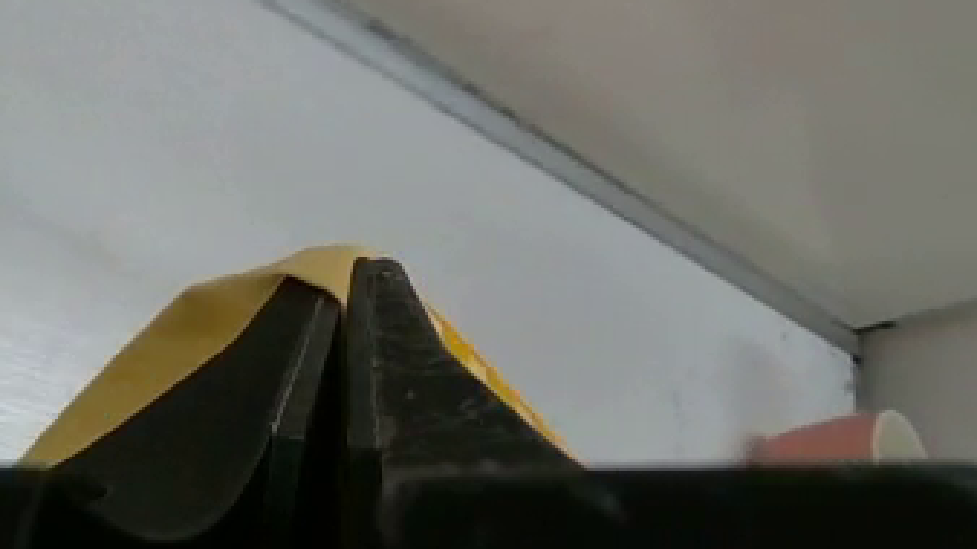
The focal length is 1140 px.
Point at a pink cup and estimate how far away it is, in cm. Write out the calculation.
Pixel: (874, 437)
Edge pixels: (755, 440), (917, 435)
Size in pixels = √((917 - 755)² + (440 - 435)²) = 162 px
Real size ≈ 11.4 cm
Depth = focal length × real size / size in pixels = 1140 × 11.4 / 162 = 80.2 cm
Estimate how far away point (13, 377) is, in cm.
47.8
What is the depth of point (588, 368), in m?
0.747
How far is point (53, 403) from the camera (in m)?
0.487
